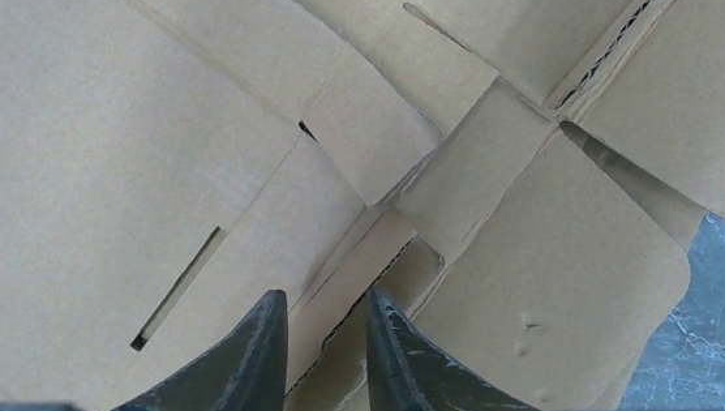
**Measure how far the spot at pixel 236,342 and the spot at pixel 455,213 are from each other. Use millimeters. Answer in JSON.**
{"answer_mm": 91}

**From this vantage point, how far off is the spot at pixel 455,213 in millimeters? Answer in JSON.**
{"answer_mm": 175}

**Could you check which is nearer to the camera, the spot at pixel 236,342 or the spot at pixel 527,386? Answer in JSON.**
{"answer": "spot at pixel 236,342"}

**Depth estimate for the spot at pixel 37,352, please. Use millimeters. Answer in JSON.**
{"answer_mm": 179}

